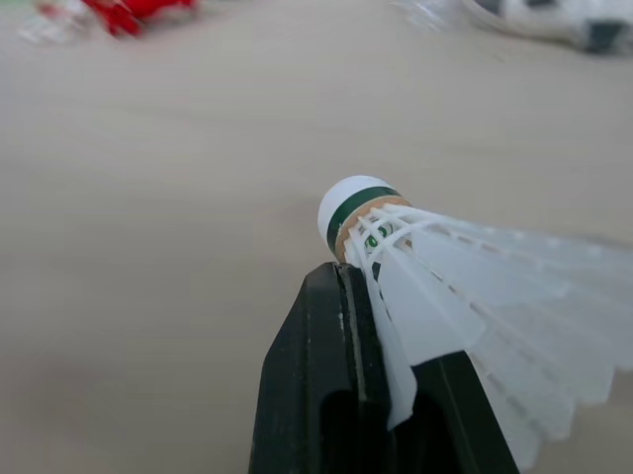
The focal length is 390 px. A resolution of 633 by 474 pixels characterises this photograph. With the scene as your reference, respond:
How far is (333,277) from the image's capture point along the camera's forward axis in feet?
0.258

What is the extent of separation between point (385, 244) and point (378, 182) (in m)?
0.032

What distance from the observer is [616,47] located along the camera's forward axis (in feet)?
0.850

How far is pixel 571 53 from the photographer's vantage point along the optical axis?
0.270 m

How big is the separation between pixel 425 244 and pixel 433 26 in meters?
0.317

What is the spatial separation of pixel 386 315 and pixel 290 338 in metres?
0.018

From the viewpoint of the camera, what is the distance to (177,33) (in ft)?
1.160

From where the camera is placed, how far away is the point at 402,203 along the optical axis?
10.5cm

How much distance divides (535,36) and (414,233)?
28.1 centimetres

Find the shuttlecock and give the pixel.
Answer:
[449, 282]

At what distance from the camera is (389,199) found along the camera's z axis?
105 mm

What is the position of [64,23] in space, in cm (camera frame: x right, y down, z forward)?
(-25.3, -21.5, 38.2)

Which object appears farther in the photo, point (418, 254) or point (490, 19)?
point (490, 19)

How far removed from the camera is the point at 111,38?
351 millimetres

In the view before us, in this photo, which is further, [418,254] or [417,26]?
[417,26]

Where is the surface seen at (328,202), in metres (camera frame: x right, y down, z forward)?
(0.003, -0.010, 0.112)

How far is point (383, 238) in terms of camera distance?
8.9cm
